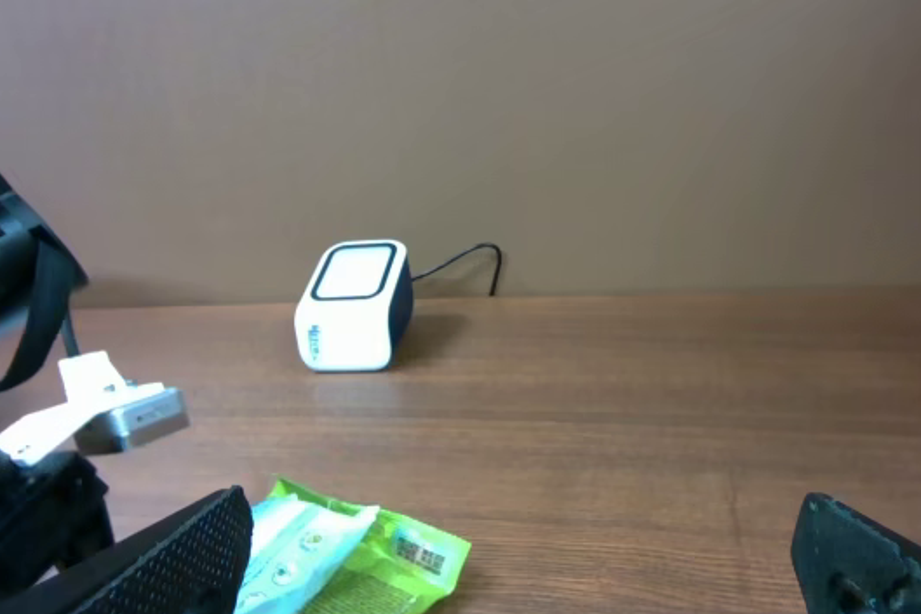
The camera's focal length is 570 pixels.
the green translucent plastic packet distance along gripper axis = 13.4 cm.
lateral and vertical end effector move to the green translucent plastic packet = 6.3 cm left, then 16.7 cm down.
